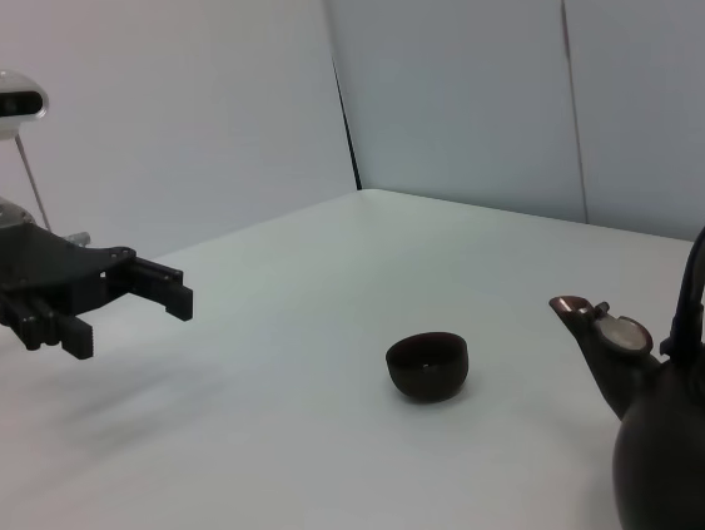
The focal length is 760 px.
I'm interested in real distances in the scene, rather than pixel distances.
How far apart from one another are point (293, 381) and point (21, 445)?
7.35 inches

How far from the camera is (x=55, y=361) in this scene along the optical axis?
2.131ft

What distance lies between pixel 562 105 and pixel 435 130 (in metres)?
0.196

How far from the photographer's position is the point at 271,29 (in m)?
0.938

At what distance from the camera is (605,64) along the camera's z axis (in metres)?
0.658

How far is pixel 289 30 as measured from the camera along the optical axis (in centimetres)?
95.2

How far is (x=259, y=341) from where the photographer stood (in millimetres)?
608

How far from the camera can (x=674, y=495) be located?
0.257m

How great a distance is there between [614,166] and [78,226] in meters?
0.568

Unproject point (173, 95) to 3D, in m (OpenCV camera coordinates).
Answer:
(-0.208, -0.197, 0.884)

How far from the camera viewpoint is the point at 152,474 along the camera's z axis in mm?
449

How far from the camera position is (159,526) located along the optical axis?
398 millimetres

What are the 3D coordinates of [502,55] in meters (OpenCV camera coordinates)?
(0.148, -0.207, 0.754)

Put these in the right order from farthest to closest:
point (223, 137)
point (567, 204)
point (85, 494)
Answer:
1. point (223, 137)
2. point (567, 204)
3. point (85, 494)

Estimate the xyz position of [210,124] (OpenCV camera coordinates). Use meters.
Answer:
(-0.171, -0.169, 0.915)

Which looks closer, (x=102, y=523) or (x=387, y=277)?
(x=102, y=523)

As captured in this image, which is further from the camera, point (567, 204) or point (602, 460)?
point (567, 204)

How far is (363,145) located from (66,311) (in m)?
0.621

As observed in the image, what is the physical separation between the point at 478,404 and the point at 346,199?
59.3 cm

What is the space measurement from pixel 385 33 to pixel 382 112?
9.9cm

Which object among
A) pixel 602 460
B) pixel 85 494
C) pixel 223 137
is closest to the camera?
pixel 602 460

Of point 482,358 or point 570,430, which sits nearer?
point 570,430

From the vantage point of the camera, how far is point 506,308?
57.7 centimetres
